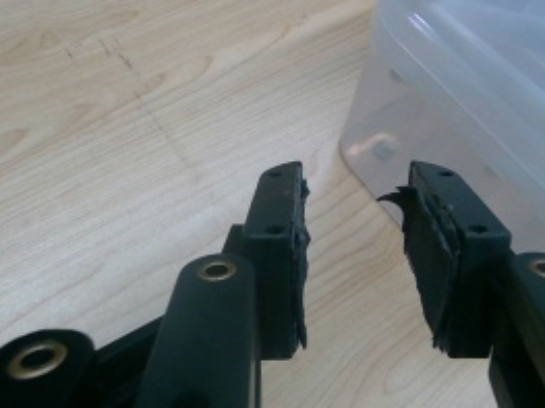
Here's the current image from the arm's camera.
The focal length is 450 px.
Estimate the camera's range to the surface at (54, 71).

28.6 cm

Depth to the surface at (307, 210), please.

25.4 cm

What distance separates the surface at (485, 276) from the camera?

7.8 cm

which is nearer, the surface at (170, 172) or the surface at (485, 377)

The surface at (485, 377)

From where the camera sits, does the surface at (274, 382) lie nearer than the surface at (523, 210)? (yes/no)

No

